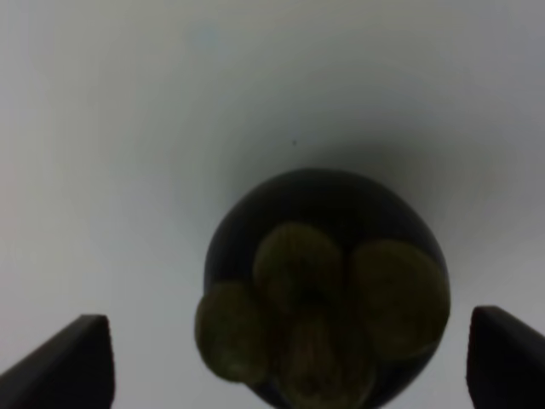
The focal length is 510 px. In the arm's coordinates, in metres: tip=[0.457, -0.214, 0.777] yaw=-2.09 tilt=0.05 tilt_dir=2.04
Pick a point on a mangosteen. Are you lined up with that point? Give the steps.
Mangosteen: at (324, 290)
Where the gripper would land: (291, 328)
Offset right in the image ≈ 0.009 m
Offset up in the image ≈ 0.006 m
Image right, in the arm's axes = (cos(yaw), sin(yaw)) = (cos(-2.09), sin(-2.09)) = (-0.496, -0.868)
Image up, in the arm's axes = (-sin(yaw), cos(yaw)) = (0.868, -0.496)
Move = offset right × image right + offset up × image up = 0.009 × (-0.496, -0.868) + 0.006 × (0.868, -0.496) = (0.001, -0.011) m
Goal = tip + move = (0.457, -0.214) + (0.001, -0.011) = (0.458, -0.225) m
Distance to move = √(0.001² + (-0.011)²) = 0.011 m
Lined up (within 0.02 m)? 0.011 < 0.02, so yes
